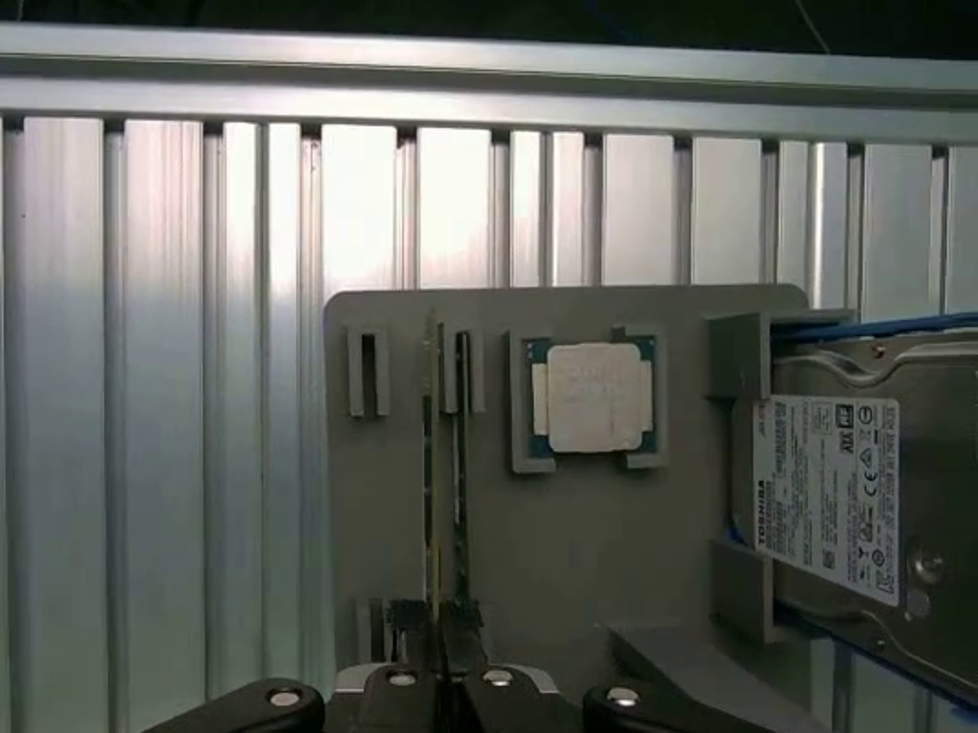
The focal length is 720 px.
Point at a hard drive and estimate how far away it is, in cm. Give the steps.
Location: (841, 505)
Edge pixels: (854, 339), (854, 646)
Apparent span = 646 - 339 = 307 px
Real span ≈ 10.1 cm
Depth = focal length · real span / apparent span = 720 · 10.1 / 307 = 23.7 cm
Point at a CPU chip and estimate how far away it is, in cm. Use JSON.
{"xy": [598, 399], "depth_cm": 28.5}
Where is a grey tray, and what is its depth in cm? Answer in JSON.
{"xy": [576, 578], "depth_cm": 30.0}
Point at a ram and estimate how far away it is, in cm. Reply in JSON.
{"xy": [463, 485], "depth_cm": 28.2}
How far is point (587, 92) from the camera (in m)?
0.306
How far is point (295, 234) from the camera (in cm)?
29.8
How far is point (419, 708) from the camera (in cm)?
9.9
